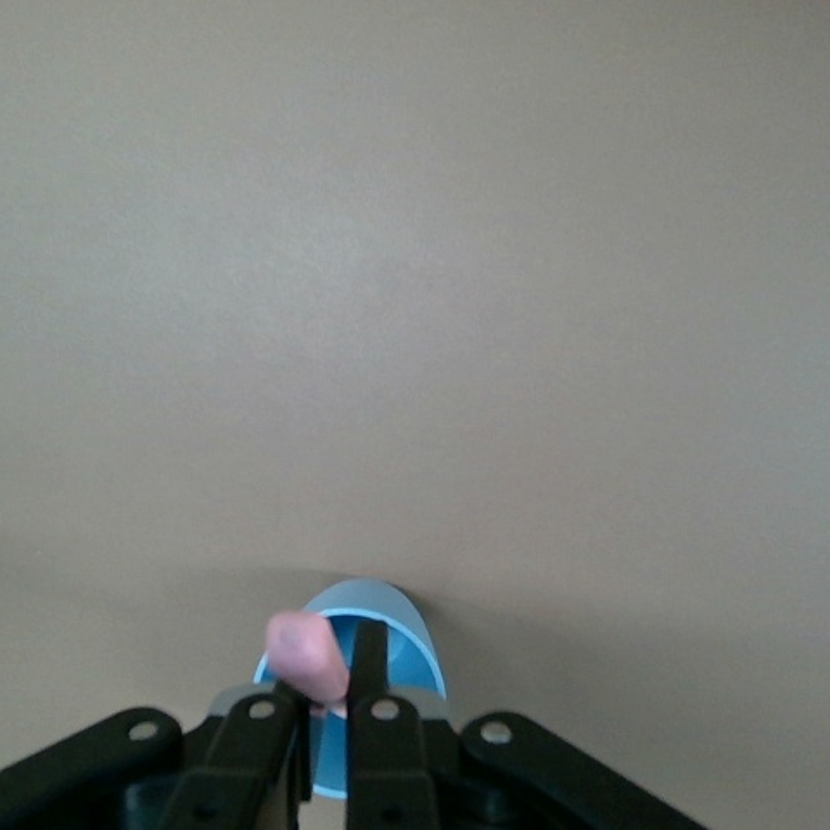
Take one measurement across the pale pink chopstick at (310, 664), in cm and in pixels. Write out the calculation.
Physical size ≈ 1.5 cm
Edge pixels: (270, 664), (344, 664)
Apparent size = 344 - 270 = 74 px
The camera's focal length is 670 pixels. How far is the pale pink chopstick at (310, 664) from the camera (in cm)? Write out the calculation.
Depth = focal length × physical size / apparent size = 670 × 1.5 / 74 = 13.6 cm
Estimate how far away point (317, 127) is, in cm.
37.0
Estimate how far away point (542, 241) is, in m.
0.367
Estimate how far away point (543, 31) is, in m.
0.366
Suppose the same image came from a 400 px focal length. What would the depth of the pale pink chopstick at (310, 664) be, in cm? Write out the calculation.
Depth = focal length × physical size / apparent size = 400 × 1.5 / 74 = 8.1 cm
